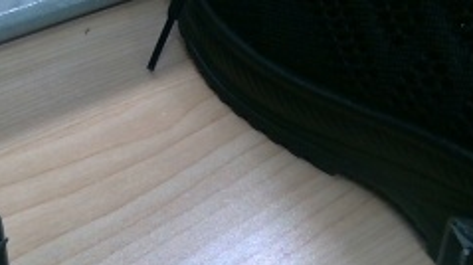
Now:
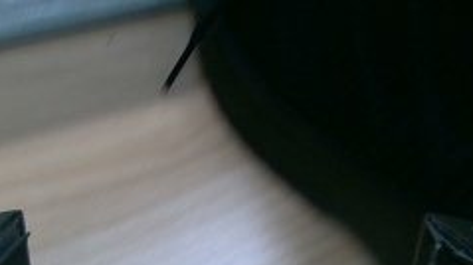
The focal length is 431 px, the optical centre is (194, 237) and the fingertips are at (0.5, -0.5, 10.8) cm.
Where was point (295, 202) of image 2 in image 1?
[299, 168]
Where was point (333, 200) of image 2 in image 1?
[342, 161]
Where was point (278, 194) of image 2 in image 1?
[279, 162]
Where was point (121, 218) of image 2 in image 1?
[117, 204]
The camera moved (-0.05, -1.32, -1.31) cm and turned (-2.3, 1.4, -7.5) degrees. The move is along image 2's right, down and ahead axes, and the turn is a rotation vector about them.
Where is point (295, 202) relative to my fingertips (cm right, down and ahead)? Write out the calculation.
In image 1: (299, 168)
Lens distortion: small
Corrected for the turn = (299, 168) rotated by (2.3, -1.4, 7.5) degrees = (298, 164)
Parallax in y = 164 - 202 = -38 px
Pixels from centre = 164 - 237 = -73 px
Depth = (focal length * move down - pixels from centre * move ahead) / parallax = (431 * (-1.32) - (-73) * (-1.31)) / (-38) = (-568.92 - 95.63) / (-38) = -664.55 / (-38) = 17.5 cm
Right of the camera = (x - centre x) * depth / focal length = (295 - 194) * 17.5 / 431 = 4.1 cm
Down from the camera = (y - centre y) * depth / focal length = (202 - 237) * 17.5 / 431 = -1.4 cm
From the fingertips = (right, down, depth) - fingertips = (4.1, -1.4, 17.5) - (0.5, -0.5, 10.8) = (3.6, -0.9, 6.7) cm
Between the fingers? no
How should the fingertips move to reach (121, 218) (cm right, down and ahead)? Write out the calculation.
In image 1: (117, 204)
Lens distortion: small
Corrected for the turn = (117, 204) rotated by (2.3, -1.4, 7.5) degrees = (112, 176)
Parallax in y = 176 - 218 = -42 px
Pixels from centre = 176 - 237 = -61 px
Depth = (focal length * move down - pixels from centre * move ahead) / parallax = (431 * (-1.32) - (-61) * (-1.31)) / (-42) = (-568.92 - 79.91) / (-42) = -648.83 / (-42) = 15.4 cm
Right of the camera = (x - centre x) * depth / focal length = (121 - 194) * 15.4 / 431 = -2.6 cm
Down from the camera = (y - centre y) * depth / focal length = (218 - 237) * 15.4 / 431 = -0.7 cm
From the fingertips = (right, down, depth) - fingertips = (-2.6, -0.7, 15.4) - (0.5, -0.5, 10.8) = (-3.1, -0.2, 4.6) cm
Between the fingers? no
